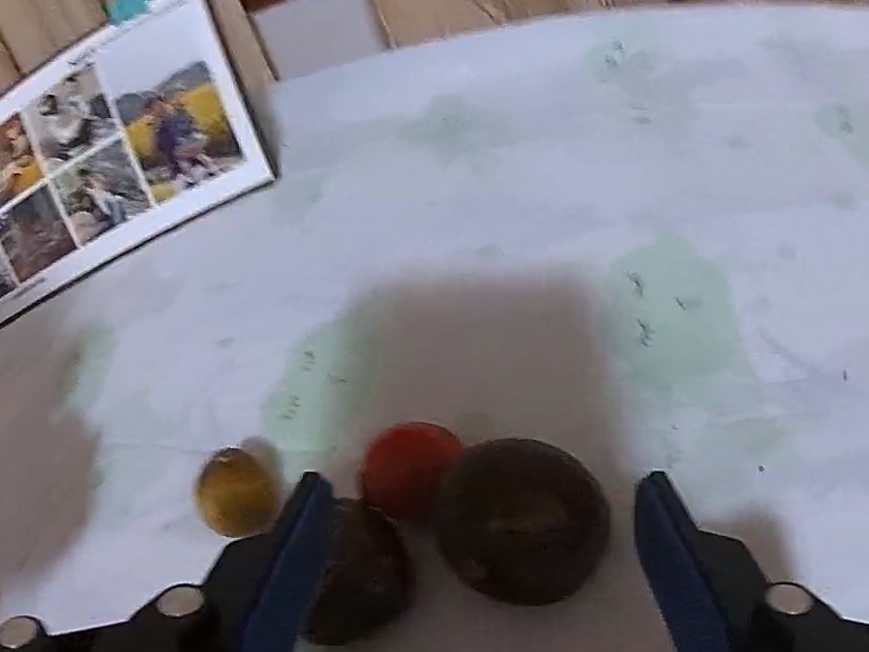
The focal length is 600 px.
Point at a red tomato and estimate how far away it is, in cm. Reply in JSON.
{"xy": [406, 468], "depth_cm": 15.1}
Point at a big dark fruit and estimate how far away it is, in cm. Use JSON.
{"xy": [524, 518], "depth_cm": 13.0}
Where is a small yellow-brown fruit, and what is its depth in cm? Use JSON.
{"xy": [234, 489], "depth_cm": 16.4}
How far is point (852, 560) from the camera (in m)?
0.12
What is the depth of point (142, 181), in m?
0.33
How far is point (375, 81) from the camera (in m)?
0.38
